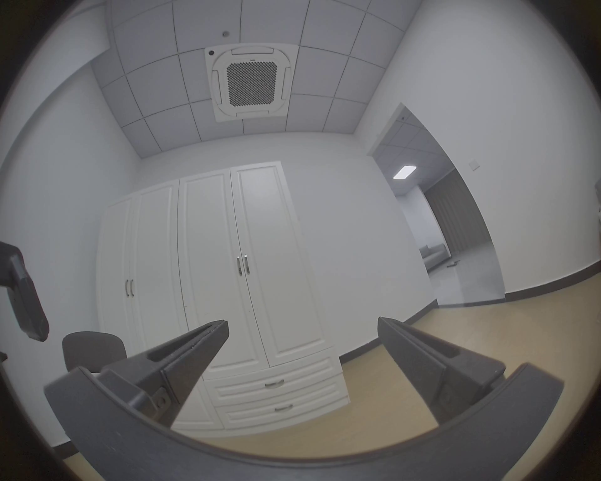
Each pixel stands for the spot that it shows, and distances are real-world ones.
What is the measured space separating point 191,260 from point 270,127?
6.857 feet

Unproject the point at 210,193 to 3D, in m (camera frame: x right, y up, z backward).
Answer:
(-0.623, 0.325, -1.017)

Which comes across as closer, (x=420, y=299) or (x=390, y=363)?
(x=390, y=363)

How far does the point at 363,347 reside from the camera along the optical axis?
1.380 meters

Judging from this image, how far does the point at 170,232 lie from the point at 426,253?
6347 mm

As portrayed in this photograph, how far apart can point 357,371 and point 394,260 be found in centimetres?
126.3

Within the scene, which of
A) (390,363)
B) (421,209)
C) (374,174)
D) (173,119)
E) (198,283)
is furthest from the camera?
(421,209)

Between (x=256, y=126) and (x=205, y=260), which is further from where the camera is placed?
(x=256, y=126)

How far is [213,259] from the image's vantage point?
0.891 metres

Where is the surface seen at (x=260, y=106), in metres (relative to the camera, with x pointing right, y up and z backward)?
(-0.495, 1.658, -1.628)

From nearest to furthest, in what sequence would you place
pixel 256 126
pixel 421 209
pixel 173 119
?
pixel 173 119 < pixel 256 126 < pixel 421 209

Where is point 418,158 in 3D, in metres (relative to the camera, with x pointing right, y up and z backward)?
(3.199, 2.222, -3.505)

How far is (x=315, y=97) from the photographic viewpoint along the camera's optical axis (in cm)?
170.2

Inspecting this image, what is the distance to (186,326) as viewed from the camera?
73.6 centimetres

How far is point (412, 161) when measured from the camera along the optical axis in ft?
11.702

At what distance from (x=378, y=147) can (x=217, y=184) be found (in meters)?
3.272

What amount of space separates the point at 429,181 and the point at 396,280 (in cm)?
564.5

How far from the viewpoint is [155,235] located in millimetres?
850

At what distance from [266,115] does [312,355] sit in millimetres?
2545

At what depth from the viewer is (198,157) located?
1705 mm

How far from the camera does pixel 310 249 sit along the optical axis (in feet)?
5.199

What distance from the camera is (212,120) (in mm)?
1582

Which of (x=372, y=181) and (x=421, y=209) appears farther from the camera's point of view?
(x=421, y=209)
